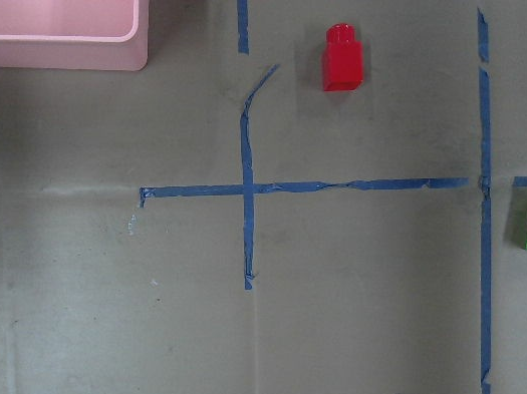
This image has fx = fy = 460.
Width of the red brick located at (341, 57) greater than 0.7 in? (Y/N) Y
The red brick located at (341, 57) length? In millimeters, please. Approximately 61 mm.
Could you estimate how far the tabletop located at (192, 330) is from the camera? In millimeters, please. 478 mm.
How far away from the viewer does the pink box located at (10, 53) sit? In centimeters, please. It's about 40.8 cm away.
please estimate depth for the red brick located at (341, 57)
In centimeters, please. Its depth is about 43.3 cm.
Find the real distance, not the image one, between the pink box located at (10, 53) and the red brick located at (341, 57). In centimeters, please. About 30.0 cm apart.
